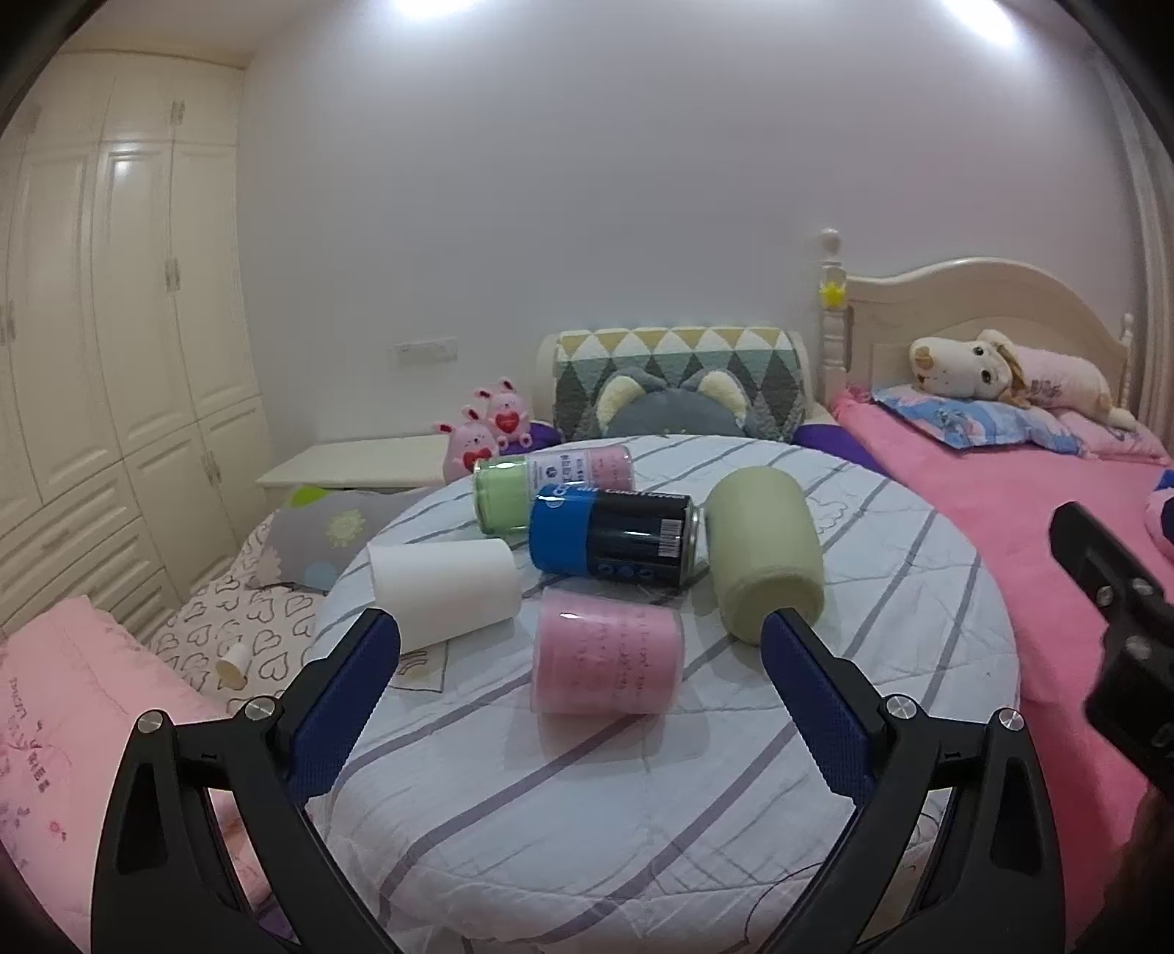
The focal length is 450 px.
Q: Please work out how wide the white cup located at <445, 591> is.
A: The width of the white cup located at <445, 591> is 5.9 cm.
Q: Find the distance between the white cup located at <445, 591> and the striped cloth located at <661, 808>.
A: Going straight from the white cup located at <445, 591> to the striped cloth covers 16.3 cm.
Q: Who's farther from the camera here, the pink cup located at <607, 654> or the white cup located at <445, 591>?
A: Comparing the white cup located at <445, 591> and the pink cup located at <607, 654>, the more distant object is the white cup.
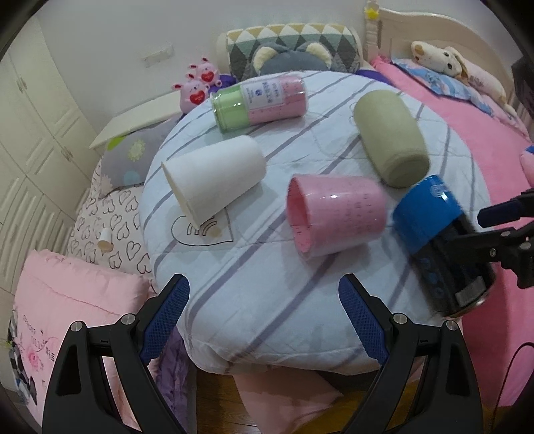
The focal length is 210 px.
Q: Please work out how wide the pink cup located at <334, 215> is.
A: The width of the pink cup located at <334, 215> is 5.6 cm.
Q: Find the distance between the pink cup located at <334, 215> and the heart-print pillow located at <113, 214>.
A: Going straight from the pink cup located at <334, 215> to the heart-print pillow covers 108.1 cm.
Q: Who's farther from the camera here, the white cup located at <214, 177> or the heart-print pillow?
A: Comparing the heart-print pillow and the white cup located at <214, 177>, the more distant object is the heart-print pillow.
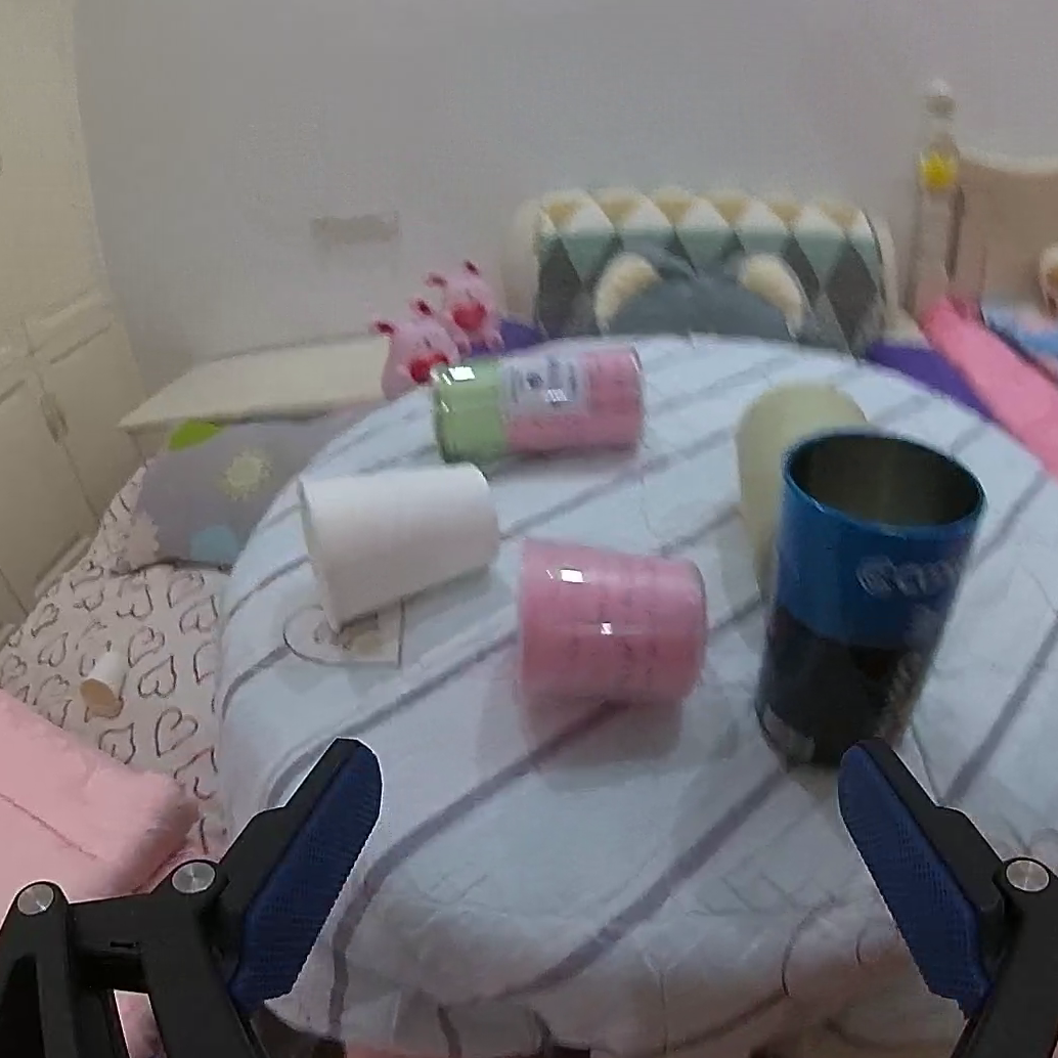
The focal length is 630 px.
Q: Please work out how wide the pink-and-green cup located at <538, 401> is.
A: The width of the pink-and-green cup located at <538, 401> is 6.6 cm.
Q: Find the distance between the pink cup located at <610, 621> and the white cup located at <400, 539>.
A: Going straight from the pink cup located at <610, 621> to the white cup located at <400, 539> covers 10.9 cm.
Q: Who's farther from the camera here, the round table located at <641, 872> or the white cup located at <400, 539>?
A: Comparing the white cup located at <400, 539> and the round table, the more distant object is the white cup.
